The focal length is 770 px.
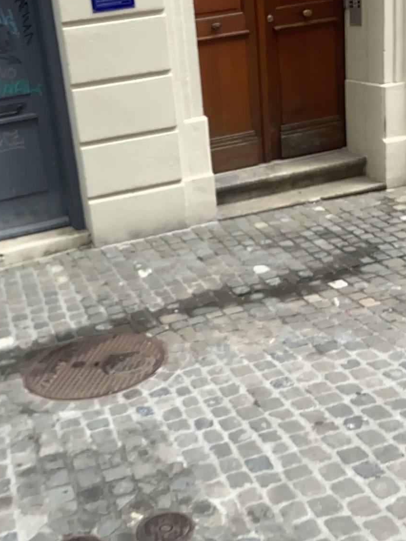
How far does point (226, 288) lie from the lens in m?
4.38

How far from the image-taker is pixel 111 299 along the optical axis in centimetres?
445

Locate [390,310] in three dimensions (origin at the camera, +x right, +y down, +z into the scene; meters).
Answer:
(0.94, 0.20, 3.90)

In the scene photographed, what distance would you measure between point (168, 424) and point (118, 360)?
2.40 ft

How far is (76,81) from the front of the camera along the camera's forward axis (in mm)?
4825

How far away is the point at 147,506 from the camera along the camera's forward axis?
2.60 m

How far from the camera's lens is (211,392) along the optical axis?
332 centimetres

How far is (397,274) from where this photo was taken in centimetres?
434

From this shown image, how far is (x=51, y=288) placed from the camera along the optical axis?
15.3 feet

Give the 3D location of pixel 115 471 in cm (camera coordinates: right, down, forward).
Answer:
(-32, 74, 282)

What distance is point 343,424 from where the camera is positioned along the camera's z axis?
2.93 metres

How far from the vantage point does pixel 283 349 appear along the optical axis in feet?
11.9

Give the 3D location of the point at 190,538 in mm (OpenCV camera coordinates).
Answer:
(-40, 840, 2414)
